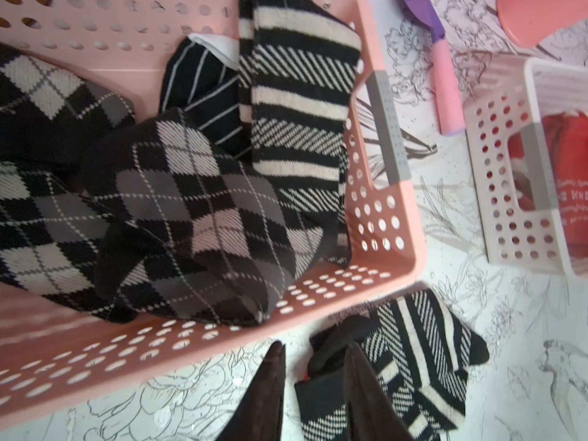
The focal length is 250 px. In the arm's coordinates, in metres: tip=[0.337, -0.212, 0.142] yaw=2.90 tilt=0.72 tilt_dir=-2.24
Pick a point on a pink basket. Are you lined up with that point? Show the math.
Pink basket: pixel (55, 357)
Spot straight below the gripper: (288, 326)
Gap right in the picture ≈ -0.129 m
Gap up in the picture ≈ -0.019 m
Picture right, in the arm's axes = (cos(yaw), sin(yaw)) = (cos(2.90), sin(2.90)) = (-0.971, 0.239)
Picture up, in the arm's axes = (-sin(yaw), cos(yaw)) = (-0.239, -0.971)
Move = gap right × picture right + gap up × picture up = -0.129 × (-0.971, 0.239) + (-0.019) × (-0.239, -0.971) = (0.130, -0.012) m
Goal = tip + move = (0.337, -0.212) + (0.130, -0.012) = (0.467, -0.224) m
Length of the move = √(0.130² + (-0.012)²) = 0.131 m
Lined up (within 0.02 m)? 0.131 ≥ 0.02, so no
